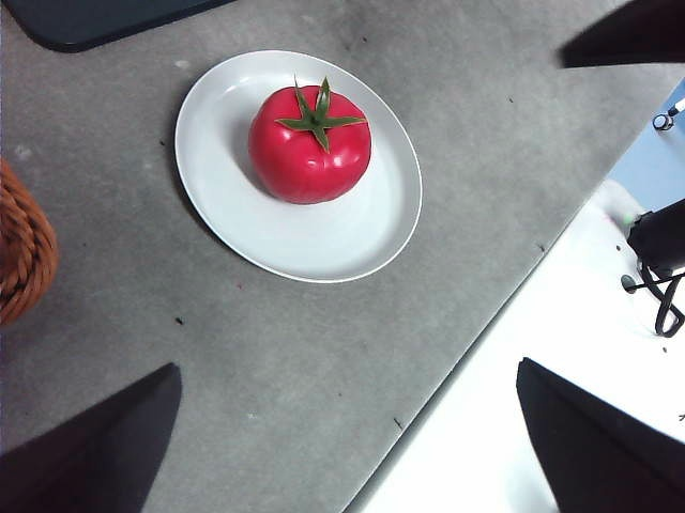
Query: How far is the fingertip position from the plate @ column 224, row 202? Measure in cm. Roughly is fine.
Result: Looks like 23 cm.
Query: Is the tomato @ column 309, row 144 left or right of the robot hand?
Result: My answer: left.
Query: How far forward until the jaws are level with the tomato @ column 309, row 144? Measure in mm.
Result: 204 mm more.
